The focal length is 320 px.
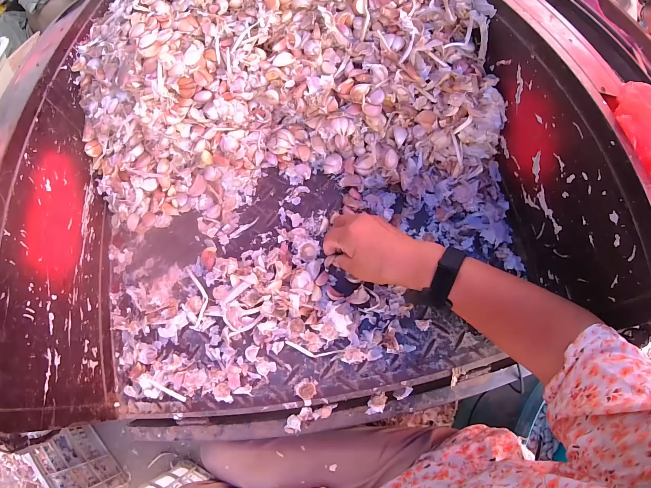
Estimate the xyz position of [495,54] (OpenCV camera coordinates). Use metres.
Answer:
(0.231, -0.256, 0.332)

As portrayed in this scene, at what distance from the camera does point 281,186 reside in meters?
0.46

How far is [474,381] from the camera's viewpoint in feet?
1.18

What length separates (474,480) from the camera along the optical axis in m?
0.24

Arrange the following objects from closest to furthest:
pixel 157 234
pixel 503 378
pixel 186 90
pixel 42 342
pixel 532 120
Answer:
1. pixel 42 342
2. pixel 532 120
3. pixel 503 378
4. pixel 186 90
5. pixel 157 234

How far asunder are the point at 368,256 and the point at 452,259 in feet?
0.29

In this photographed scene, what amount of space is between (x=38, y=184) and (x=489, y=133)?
1.884 feet

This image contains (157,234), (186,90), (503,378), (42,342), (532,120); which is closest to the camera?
(42,342)

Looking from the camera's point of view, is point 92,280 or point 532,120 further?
point 92,280

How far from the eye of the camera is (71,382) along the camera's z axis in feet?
0.87

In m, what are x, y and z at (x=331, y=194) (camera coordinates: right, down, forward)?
(0.010, -0.070, 0.450)

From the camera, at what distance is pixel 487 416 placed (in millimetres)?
547

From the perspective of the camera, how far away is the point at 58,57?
1.001 feet

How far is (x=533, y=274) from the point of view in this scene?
375mm

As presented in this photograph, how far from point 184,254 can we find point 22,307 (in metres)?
0.24

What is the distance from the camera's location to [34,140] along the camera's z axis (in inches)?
10.49

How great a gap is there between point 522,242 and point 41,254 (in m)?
0.62

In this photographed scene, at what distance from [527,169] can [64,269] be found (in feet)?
1.96

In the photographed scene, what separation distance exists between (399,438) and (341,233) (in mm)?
297

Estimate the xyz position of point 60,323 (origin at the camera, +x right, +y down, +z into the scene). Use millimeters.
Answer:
(-310, 87, 276)

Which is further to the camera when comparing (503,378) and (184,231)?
(184,231)

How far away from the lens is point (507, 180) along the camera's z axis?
1.329ft

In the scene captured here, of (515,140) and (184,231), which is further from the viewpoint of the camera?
(184,231)
